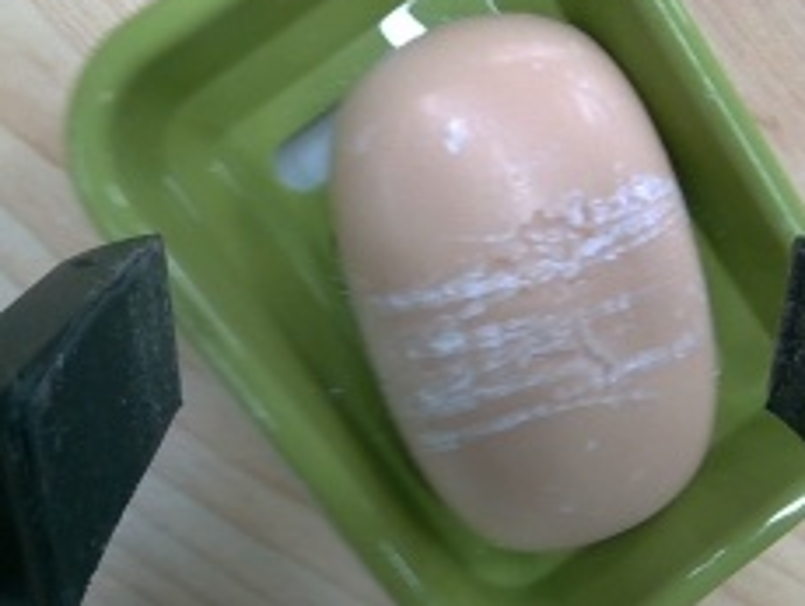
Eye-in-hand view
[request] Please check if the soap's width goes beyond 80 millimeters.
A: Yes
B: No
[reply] B
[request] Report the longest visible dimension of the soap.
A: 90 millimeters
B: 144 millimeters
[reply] A
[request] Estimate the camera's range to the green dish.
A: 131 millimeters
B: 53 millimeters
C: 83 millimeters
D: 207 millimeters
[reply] A
